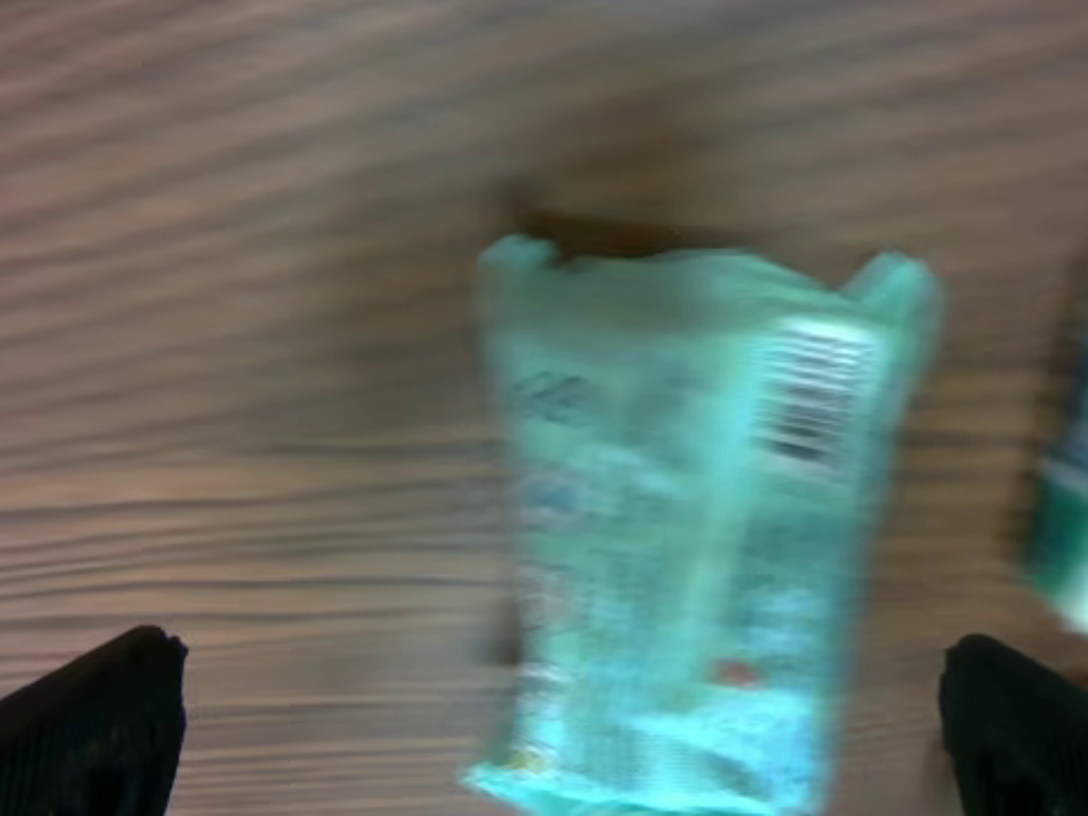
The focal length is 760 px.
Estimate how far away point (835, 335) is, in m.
0.14
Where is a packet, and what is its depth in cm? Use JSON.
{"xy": [705, 382], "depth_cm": 13.7}
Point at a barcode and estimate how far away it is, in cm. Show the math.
Position in the image: (817, 361)
Opposite edges: (795, 463), (825, 334)
Apparent size = √((825 − 795)² + (463 − 334)²) = 132 px
Actual size ≈ 2.5 cm
Distance = focal length × actual size ÷ apparent size = 760 × 2.5 ÷ 132 = 14.4 cm
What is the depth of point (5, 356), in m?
0.16
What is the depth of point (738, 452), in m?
0.14
